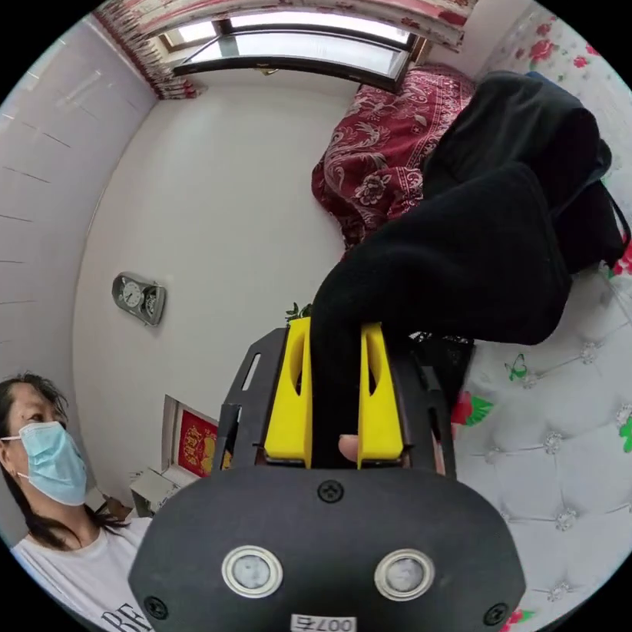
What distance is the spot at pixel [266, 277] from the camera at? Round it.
Around 1.4m.
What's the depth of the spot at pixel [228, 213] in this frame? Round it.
Estimated at 1.4m.
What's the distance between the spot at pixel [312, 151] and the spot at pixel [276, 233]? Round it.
0.7m or so.
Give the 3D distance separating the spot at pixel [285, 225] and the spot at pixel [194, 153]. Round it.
1.1m
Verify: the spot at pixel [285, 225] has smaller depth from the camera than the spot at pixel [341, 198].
Nope.
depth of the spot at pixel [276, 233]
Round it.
The camera is 1.4m from the spot at pixel [276, 233].
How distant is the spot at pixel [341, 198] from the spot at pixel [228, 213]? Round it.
My estimate is 0.8m.
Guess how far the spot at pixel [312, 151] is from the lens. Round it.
1.3m or so.
